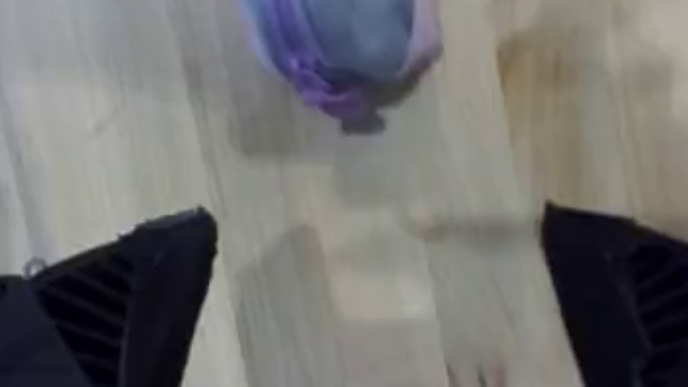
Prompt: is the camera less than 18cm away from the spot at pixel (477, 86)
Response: no

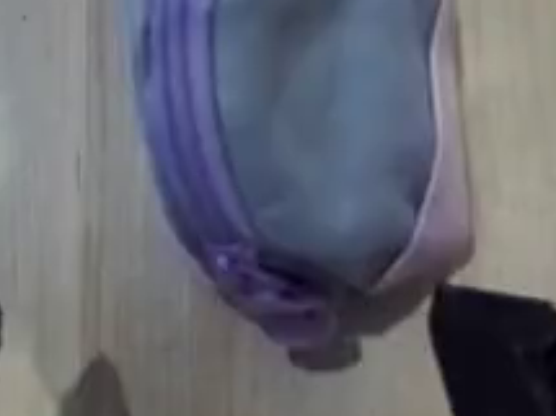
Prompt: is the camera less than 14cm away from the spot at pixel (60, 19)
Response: no

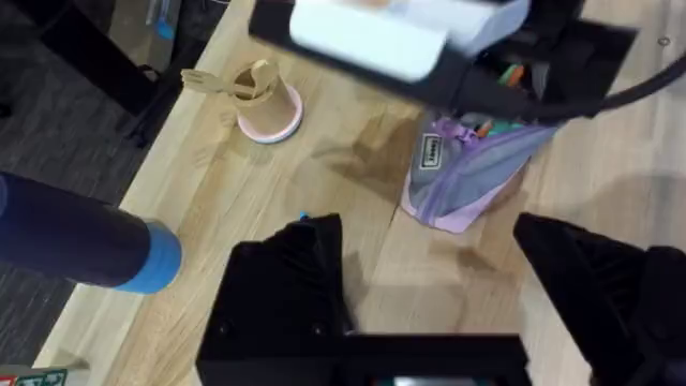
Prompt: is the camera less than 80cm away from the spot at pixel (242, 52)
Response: yes

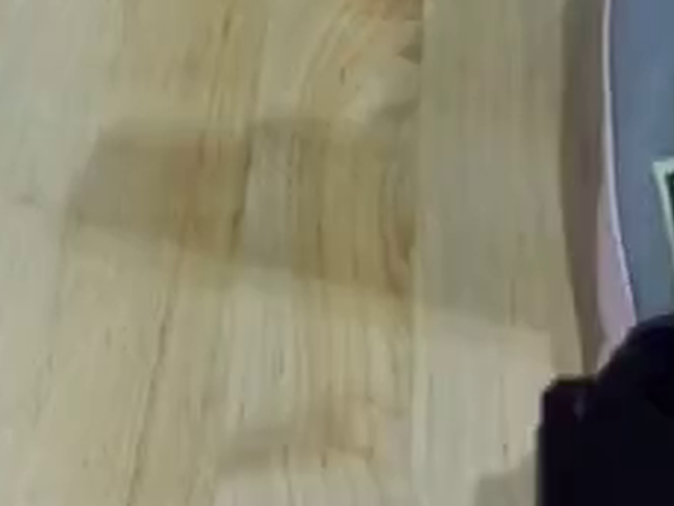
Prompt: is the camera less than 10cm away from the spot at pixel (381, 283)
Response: no

